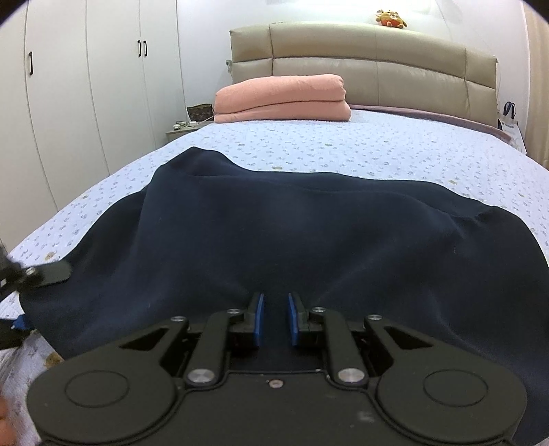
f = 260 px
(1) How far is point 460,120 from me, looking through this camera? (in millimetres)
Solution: 1196 mm
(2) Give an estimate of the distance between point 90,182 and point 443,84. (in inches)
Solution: 86.6 in
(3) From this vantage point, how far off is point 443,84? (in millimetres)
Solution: 1160 mm
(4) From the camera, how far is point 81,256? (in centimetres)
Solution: 18.1 cm
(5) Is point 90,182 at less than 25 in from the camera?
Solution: no
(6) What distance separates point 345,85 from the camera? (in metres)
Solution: 1.321 m
